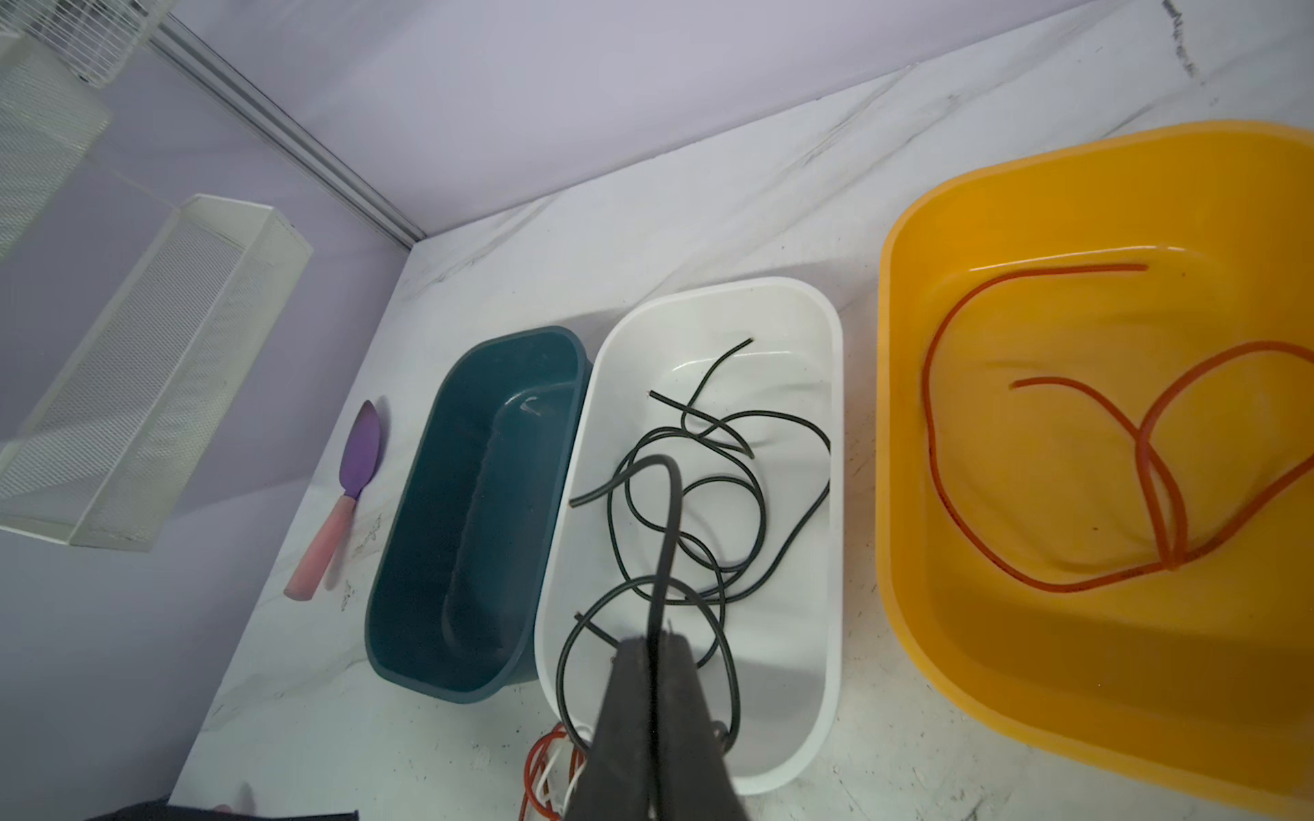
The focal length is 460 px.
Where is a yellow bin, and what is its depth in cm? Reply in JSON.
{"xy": [1152, 676], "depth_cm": 18.5}
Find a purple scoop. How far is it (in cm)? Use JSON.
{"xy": [358, 468], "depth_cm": 53.2}
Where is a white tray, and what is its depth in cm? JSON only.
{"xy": [659, 352], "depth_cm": 34.9}
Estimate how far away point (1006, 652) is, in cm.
20.9
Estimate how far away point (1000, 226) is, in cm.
25.7
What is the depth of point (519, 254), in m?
0.558
